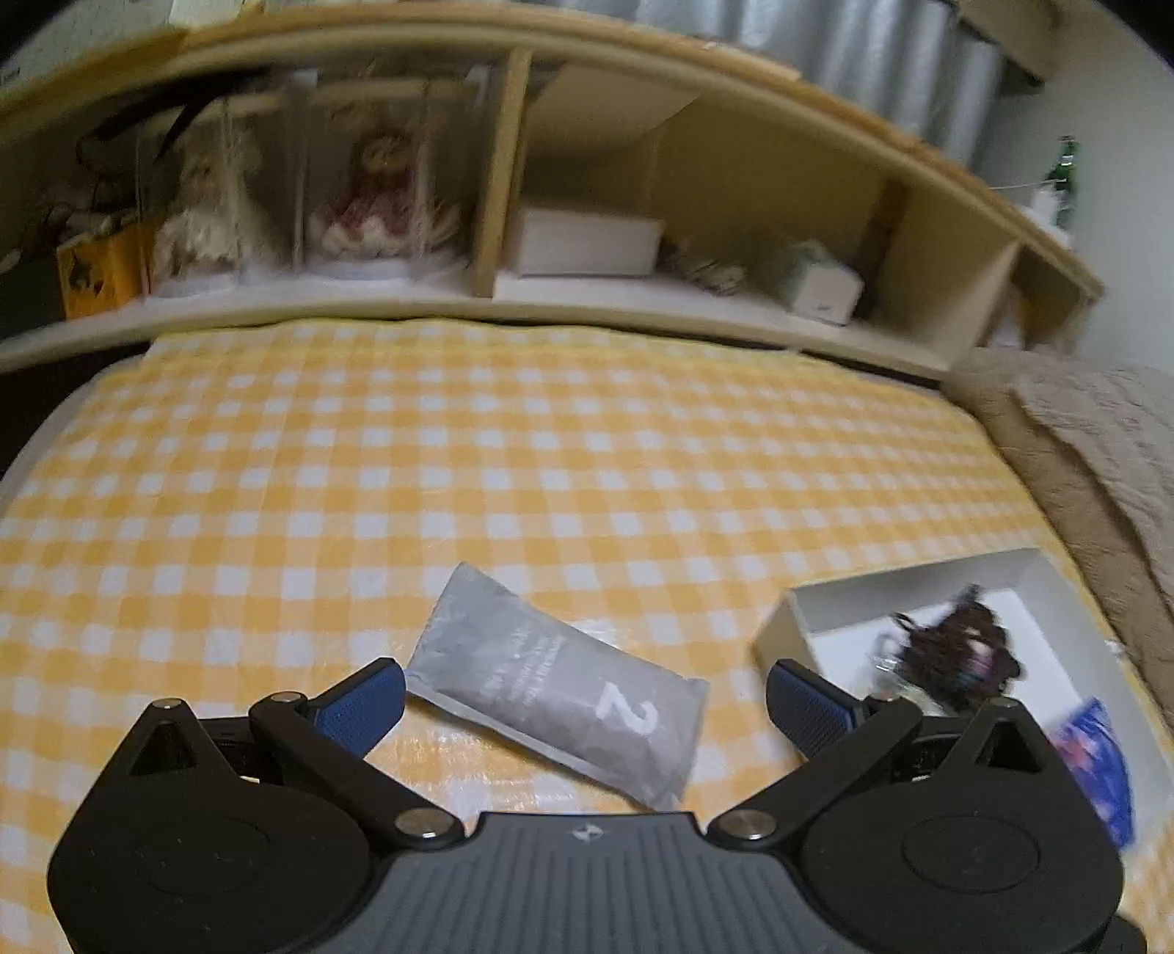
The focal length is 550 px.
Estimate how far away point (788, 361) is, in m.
0.563
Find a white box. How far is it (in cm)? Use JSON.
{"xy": [800, 624], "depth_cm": 26.1}
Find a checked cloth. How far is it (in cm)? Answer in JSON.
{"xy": [454, 456], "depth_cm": 35.2}
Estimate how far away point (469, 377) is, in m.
0.416
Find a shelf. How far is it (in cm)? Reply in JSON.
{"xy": [513, 294], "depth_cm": 49.8}
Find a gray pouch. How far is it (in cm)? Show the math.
Location: (564, 698)
Opposite edges: (426, 624), (695, 756)
Span in the image = √((695 - 426)² + (756 - 624)²) = 300 px
Actual span ≈ 14.1 cm
Depth = focal length · actual span / span in the image = 550 · 14.1 / 300 = 25.9 cm
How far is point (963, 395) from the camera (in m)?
0.622
